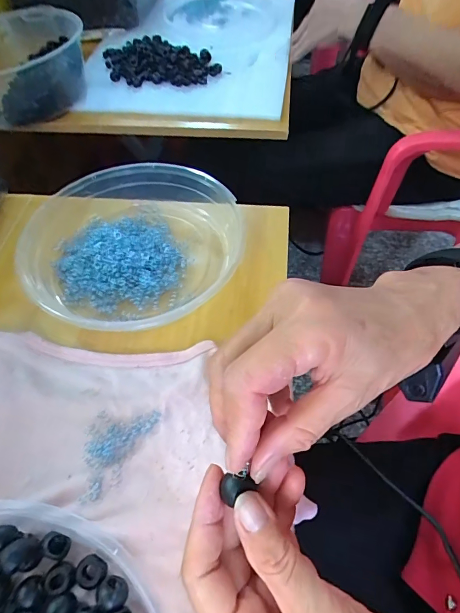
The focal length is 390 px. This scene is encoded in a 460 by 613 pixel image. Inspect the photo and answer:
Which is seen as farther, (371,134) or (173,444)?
(371,134)

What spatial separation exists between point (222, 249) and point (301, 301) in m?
0.224

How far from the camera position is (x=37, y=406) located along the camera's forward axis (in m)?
0.306

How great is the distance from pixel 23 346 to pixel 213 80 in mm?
549

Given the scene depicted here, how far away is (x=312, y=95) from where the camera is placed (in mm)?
733

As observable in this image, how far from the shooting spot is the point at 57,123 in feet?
2.023

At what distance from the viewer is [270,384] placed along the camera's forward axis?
16.3 cm

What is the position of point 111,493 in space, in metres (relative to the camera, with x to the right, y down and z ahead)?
(-0.080, 0.127, 0.266)

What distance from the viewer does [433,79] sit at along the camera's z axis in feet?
1.814

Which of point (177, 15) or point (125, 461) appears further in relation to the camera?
point (177, 15)

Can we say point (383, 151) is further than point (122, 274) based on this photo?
Yes

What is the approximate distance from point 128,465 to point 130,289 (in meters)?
0.153

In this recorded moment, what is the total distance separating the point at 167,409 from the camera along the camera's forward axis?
0.302 meters

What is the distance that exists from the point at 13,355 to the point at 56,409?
0.065 metres

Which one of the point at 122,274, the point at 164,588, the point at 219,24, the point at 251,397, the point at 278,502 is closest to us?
the point at 251,397

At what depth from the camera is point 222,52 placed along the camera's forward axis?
0.691 metres

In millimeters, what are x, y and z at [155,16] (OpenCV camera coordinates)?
(-149, -581, 783)

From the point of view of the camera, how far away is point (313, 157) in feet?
2.127

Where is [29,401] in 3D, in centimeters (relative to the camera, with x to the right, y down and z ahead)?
(-15.8, 7.5, 30.8)

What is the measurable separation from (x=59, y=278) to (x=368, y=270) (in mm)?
907

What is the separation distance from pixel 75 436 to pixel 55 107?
55.9 cm

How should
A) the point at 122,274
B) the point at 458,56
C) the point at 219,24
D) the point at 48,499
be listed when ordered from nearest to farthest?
the point at 48,499, the point at 122,274, the point at 458,56, the point at 219,24

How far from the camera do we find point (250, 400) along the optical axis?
16.3cm
